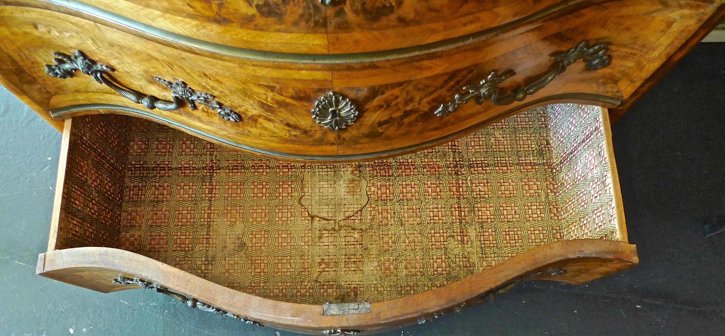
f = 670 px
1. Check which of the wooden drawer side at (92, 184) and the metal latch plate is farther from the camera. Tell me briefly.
Looks like the wooden drawer side.
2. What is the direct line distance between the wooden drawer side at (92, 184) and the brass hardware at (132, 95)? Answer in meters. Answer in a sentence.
My estimate is 0.269 meters.
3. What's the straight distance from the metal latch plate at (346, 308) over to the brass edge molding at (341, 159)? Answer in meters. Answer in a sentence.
I'd say 0.191 meters.
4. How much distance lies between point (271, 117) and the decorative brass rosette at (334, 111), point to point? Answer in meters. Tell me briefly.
Somewhere around 0.075 meters.
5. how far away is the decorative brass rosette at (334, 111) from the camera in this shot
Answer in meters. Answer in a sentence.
The depth is 0.713 meters.
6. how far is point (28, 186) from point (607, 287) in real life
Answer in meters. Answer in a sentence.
My estimate is 0.980 meters.
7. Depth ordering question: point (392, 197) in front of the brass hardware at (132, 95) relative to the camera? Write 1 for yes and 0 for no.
0
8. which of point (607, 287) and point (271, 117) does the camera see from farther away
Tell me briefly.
Probably point (607, 287).
